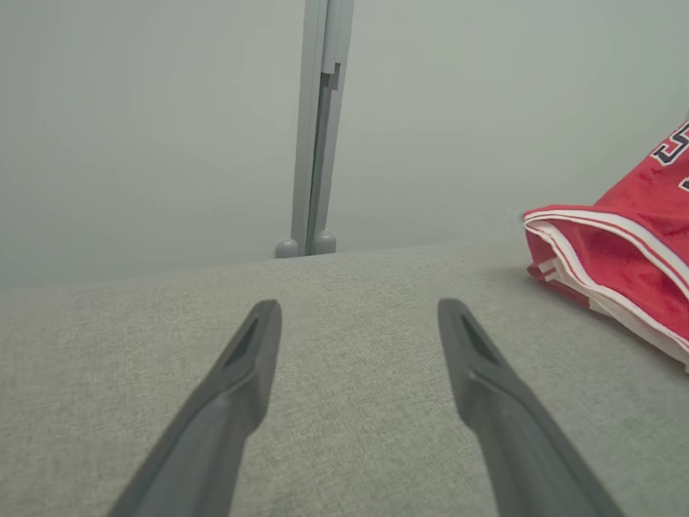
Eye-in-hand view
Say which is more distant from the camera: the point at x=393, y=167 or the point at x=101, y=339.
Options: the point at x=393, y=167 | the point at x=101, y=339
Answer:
the point at x=393, y=167
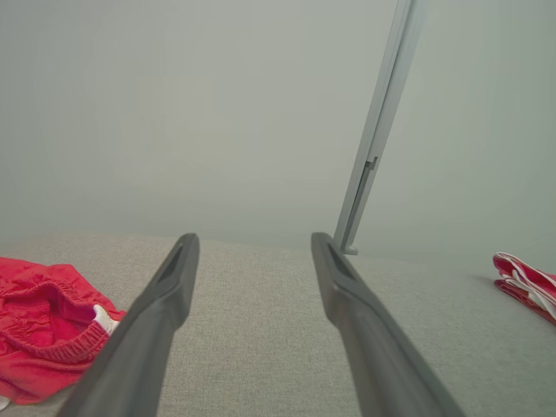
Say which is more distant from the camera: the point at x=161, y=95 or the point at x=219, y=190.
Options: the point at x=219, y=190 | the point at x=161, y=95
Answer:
the point at x=219, y=190
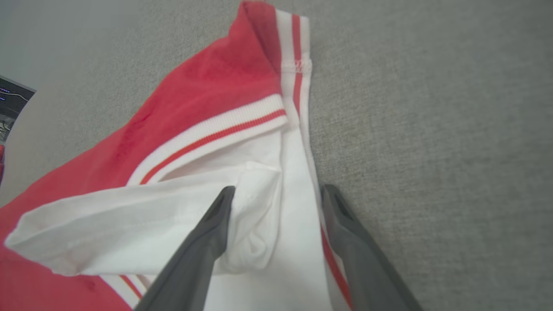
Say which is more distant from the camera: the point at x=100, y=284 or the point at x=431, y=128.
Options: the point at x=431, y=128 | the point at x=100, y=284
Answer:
the point at x=100, y=284
